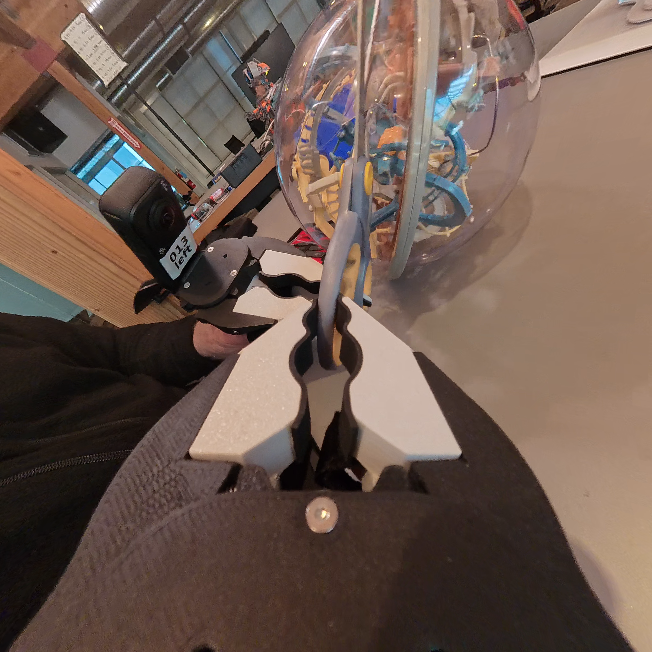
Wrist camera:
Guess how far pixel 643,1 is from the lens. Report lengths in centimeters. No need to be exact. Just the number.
30
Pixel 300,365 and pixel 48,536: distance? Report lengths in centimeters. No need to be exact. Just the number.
22
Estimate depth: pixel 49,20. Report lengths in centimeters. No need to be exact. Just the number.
337
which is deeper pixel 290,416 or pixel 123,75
pixel 123,75
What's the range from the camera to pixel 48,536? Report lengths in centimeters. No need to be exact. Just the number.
17
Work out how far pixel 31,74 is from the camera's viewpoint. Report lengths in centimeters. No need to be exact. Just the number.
353
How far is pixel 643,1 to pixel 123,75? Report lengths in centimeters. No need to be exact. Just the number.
729
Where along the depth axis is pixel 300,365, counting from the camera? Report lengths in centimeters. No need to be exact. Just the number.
10
